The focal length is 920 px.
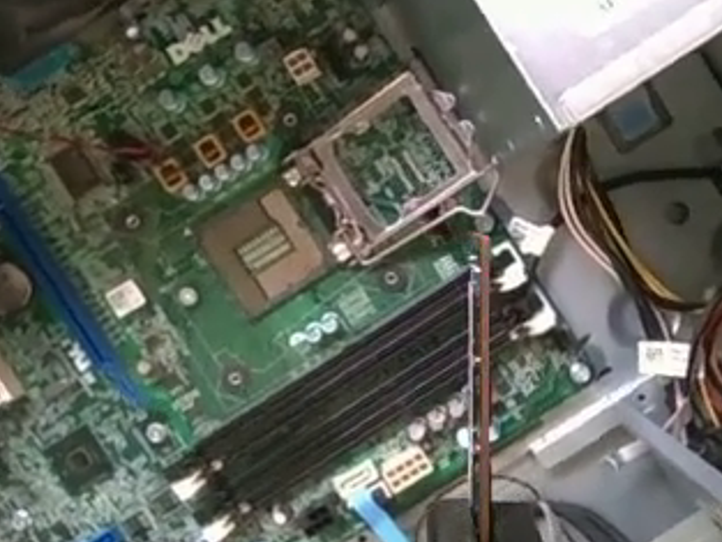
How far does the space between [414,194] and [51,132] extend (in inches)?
5.80

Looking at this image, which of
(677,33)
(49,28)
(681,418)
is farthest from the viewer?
(681,418)

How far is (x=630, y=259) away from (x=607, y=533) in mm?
116

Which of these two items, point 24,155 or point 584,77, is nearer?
point 584,77

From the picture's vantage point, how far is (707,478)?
0.253 metres

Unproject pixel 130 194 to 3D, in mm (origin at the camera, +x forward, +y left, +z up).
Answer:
(373, 92, 31)

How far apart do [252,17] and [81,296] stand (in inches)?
5.17

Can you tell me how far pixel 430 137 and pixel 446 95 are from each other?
30 millimetres

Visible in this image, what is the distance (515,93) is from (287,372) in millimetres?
172

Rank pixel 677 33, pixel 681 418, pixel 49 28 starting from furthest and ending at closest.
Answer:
pixel 681 418
pixel 49 28
pixel 677 33

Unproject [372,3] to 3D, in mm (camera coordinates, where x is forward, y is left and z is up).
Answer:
(374, -5, 109)

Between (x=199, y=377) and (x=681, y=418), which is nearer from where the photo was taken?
(x=681, y=418)

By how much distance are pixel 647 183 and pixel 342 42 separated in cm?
13.8

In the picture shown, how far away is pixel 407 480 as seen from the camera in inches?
14.19

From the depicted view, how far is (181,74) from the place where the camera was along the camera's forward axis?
14.59 inches

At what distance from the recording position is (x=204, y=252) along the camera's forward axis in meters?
0.372

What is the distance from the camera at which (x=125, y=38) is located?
0.370 metres

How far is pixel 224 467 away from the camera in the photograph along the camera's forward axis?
0.369m

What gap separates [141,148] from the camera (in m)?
0.366

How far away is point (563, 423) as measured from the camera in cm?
37.6

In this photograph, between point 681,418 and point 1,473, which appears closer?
point 681,418

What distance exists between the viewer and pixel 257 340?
1.223ft

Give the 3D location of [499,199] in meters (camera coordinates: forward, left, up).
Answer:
(0.374, -0.057, 0.029)
